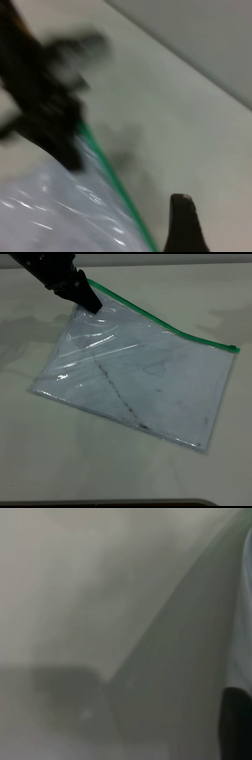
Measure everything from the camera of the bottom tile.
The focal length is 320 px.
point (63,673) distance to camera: 18 centimetres
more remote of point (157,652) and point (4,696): Point (157,652)
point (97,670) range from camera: 19 centimetres
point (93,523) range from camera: 21 centimetres
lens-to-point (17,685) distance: 18 centimetres
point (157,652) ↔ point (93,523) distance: 9 centimetres
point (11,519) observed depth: 19 centimetres
